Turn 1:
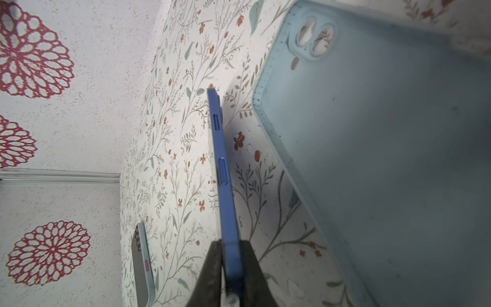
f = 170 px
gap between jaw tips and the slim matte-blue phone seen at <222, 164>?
45 mm.
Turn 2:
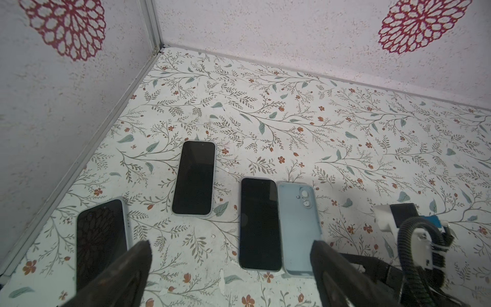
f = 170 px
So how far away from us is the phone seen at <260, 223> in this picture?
310 mm.
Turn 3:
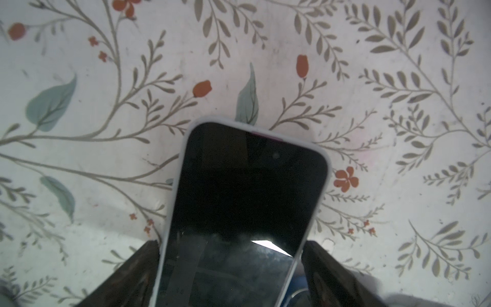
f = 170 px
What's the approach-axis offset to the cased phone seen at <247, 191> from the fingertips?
8 mm.
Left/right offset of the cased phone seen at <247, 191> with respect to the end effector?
9 mm right.
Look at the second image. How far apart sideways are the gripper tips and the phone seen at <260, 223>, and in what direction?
55 mm right.
